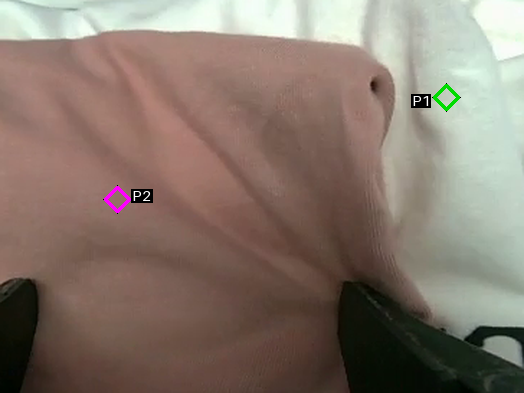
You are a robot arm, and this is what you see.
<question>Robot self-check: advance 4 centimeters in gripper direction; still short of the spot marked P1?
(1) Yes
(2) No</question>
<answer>2</answer>
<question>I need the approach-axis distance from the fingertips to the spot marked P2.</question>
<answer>2.1 centimeters</answer>
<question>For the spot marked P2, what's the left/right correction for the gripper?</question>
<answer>left: 1.8 centimeters</answer>
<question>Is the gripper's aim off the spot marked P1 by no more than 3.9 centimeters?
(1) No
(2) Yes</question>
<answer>1</answer>
